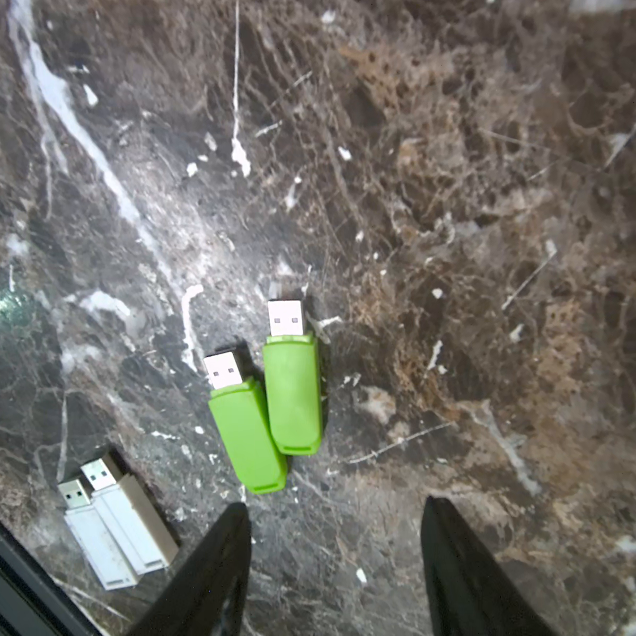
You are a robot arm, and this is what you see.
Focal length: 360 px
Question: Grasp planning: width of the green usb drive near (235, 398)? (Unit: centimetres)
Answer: 1.9 cm.

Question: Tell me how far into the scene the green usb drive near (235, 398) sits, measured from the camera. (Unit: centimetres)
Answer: 12.9 cm.

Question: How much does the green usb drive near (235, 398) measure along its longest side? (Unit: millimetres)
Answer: 55 mm.

